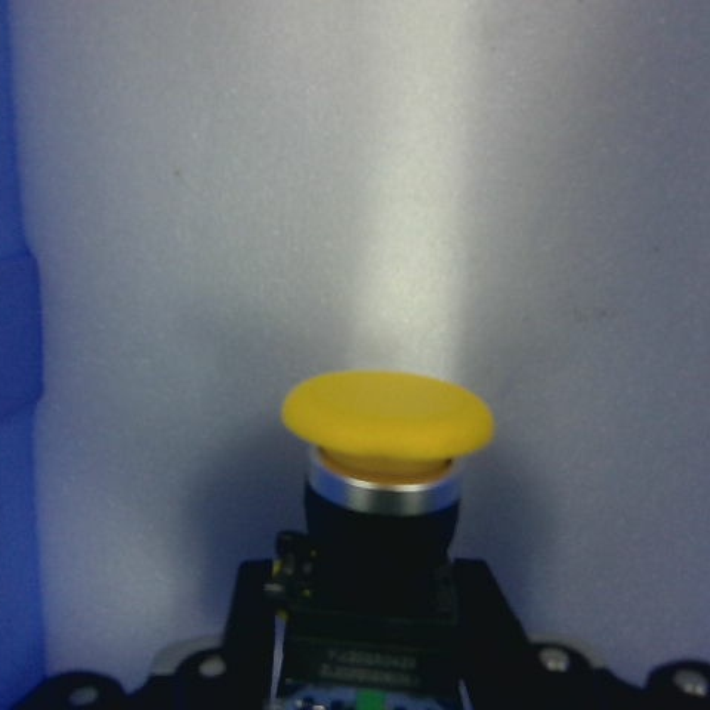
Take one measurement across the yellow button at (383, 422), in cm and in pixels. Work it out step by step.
True size ≈ 4.7 cm
Endpoints: (282, 412), (491, 433)
Size in pixels = √((491 − 282)² + (433 − 412)²) = 210 px
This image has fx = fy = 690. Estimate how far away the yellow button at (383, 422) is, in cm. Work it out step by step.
Distance = focal length × true size / size in pixels = 690 × 4.7 / 210 = 15.4 cm
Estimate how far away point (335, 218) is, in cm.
17.3
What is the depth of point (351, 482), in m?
0.137
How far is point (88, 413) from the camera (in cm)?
18.9
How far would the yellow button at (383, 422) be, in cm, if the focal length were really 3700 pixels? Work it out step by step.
Distance = focal length × true size / size in pixels = 3700 × 4.7 / 210 = 82.8 cm
